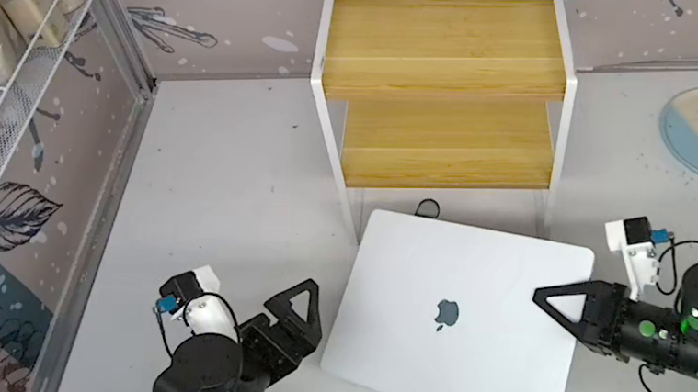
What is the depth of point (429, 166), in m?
0.903
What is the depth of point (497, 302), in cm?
77.8
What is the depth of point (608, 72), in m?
1.261
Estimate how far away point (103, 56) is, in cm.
117.5
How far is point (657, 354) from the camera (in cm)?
64.6
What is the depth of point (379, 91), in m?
0.758
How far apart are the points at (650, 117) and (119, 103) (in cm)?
96.1
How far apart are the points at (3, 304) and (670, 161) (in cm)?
100.4
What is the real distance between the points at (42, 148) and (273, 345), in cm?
55.4
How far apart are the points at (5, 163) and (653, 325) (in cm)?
69.0
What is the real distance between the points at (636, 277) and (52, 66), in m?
0.716
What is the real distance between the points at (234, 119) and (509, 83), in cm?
61.9
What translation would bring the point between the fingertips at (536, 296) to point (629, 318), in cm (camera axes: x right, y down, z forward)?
8.0, 0.3, -7.4
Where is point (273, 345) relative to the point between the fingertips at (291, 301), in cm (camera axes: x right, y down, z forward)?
0.5, 1.5, -10.9
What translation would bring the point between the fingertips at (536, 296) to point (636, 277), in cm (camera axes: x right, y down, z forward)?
9.6, -3.2, -4.6
